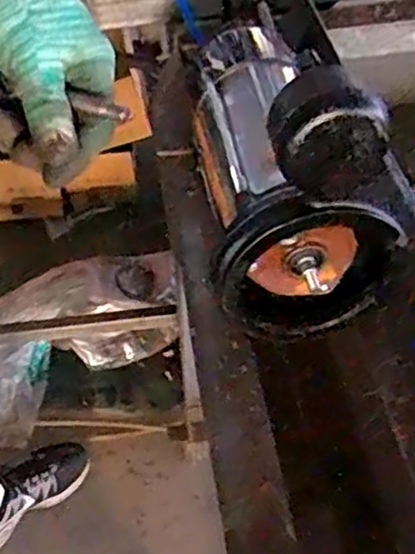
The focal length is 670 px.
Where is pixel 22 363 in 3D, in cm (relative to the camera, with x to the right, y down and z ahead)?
(-38.0, 17.7, 133.3)

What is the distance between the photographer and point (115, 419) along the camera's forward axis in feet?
4.308

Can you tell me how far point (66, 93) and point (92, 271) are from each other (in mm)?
994

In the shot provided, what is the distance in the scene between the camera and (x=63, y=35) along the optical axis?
401 mm

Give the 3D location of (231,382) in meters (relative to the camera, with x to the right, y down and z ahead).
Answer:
(0.015, 0.069, 0.431)

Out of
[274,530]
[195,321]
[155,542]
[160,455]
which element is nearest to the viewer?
[274,530]

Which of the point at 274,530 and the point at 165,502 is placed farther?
the point at 165,502

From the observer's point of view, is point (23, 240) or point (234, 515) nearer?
point (234, 515)

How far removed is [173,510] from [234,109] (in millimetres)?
874

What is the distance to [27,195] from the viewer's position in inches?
62.67

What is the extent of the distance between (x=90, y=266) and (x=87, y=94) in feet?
3.253

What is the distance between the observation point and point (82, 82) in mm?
415

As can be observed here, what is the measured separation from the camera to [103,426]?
1299 mm

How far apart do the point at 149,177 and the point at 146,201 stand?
55 millimetres

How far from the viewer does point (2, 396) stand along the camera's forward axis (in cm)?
129.3

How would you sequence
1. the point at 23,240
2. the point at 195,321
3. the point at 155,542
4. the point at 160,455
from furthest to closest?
the point at 23,240 > the point at 160,455 > the point at 155,542 > the point at 195,321

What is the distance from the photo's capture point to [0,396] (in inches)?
50.87

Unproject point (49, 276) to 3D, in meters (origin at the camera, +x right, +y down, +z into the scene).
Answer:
(-0.321, -0.001, 1.348)

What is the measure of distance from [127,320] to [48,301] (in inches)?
6.70

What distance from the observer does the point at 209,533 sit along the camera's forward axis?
1154 millimetres

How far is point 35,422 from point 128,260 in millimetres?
417

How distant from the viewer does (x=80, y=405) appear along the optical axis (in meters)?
1.331
